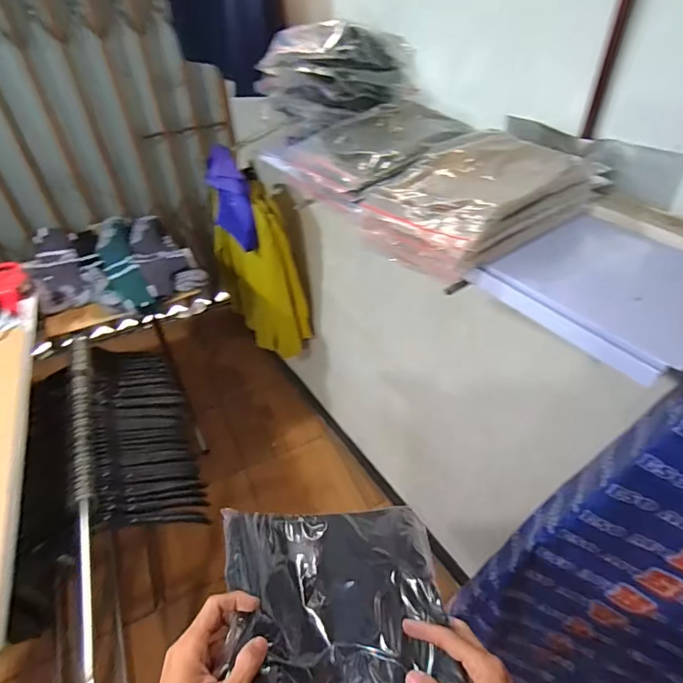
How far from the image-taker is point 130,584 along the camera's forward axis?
1493 mm

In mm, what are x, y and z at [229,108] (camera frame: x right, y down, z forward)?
(-547, -1136, 2144)

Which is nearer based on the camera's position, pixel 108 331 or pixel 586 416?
pixel 586 416

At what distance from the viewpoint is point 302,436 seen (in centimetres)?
199.5

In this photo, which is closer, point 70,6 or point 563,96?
point 563,96

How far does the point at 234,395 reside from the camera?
7.024 feet

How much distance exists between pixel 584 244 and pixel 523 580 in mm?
662

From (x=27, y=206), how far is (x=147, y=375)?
136.9 centimetres

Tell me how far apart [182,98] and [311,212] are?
1019 mm

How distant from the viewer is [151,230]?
1.511 m

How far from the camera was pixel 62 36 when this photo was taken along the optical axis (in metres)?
1.755

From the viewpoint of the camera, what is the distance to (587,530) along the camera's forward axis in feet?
2.386

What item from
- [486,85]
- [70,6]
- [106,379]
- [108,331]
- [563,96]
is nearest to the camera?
[563,96]

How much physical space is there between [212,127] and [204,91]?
0.153 m

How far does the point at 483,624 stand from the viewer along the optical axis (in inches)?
37.85

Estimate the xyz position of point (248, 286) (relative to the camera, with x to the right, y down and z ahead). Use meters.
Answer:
(-0.408, -0.240, 1.934)

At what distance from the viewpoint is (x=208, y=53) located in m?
1.383

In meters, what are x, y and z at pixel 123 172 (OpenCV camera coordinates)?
(-1.079, -0.837, 2.175)

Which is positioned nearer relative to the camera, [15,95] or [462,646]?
[462,646]

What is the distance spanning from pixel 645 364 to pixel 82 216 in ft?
7.867

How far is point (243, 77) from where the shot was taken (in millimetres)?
1291

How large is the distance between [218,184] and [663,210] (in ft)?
4.098

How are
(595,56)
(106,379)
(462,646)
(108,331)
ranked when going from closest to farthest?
(462,646), (595,56), (106,379), (108,331)
